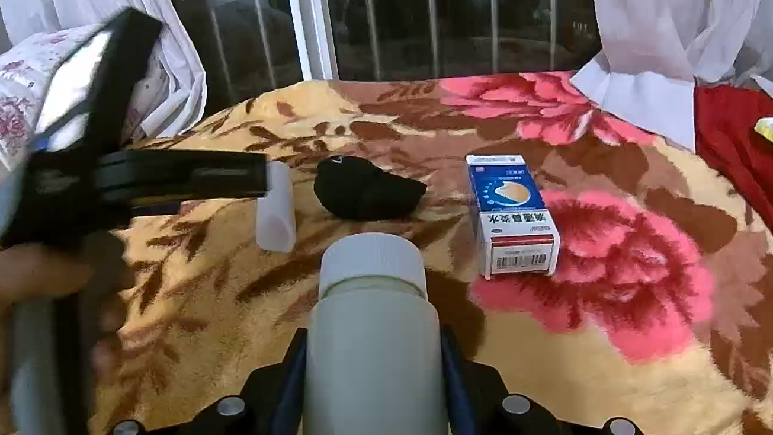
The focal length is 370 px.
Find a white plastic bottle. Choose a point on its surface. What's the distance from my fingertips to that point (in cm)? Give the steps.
Where the fingertips would meet: pixel (378, 349), depth: about 12.9 cm
White plastic bottle: pixel (372, 342), depth: about 9.6 cm
Forward = object depth - fingertip depth = 9.6 - 12.9 = -3.3 cm
Right of the fingertips: about -0.2 cm
Down from the fingertips: about -1.2 cm
Straight-line distance = sqrt(forward^2 + right^2 + down^2) = sqrt((-3.3)^2 + (-0.2)^2 + (-1.2)^2) = 3.5 cm
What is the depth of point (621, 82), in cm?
37.9
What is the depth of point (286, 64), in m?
0.644
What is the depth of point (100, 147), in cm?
10.7
